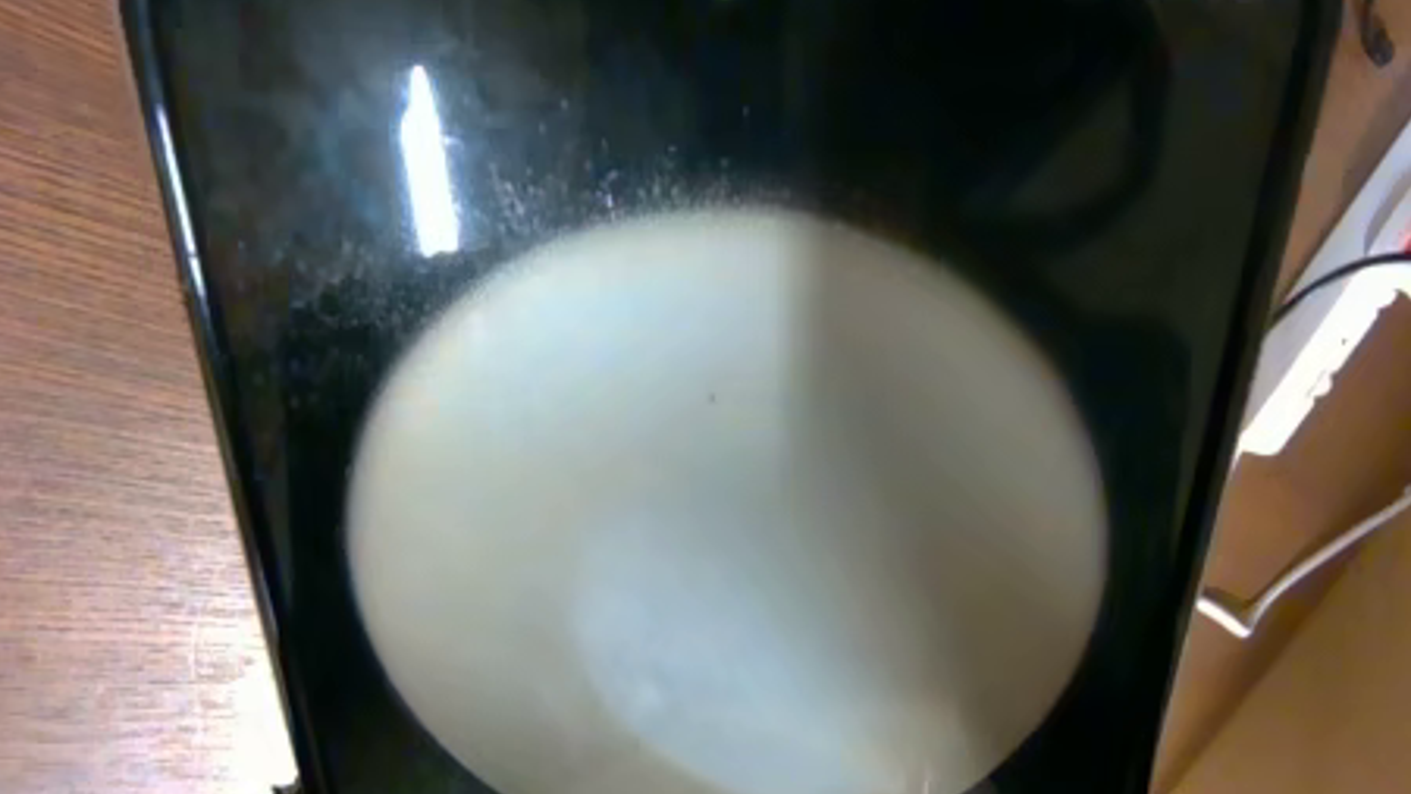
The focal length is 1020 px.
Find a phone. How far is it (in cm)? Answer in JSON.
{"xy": [449, 98], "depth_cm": 6.3}
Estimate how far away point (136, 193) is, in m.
0.21
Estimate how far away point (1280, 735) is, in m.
0.83
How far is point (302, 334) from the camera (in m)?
0.07
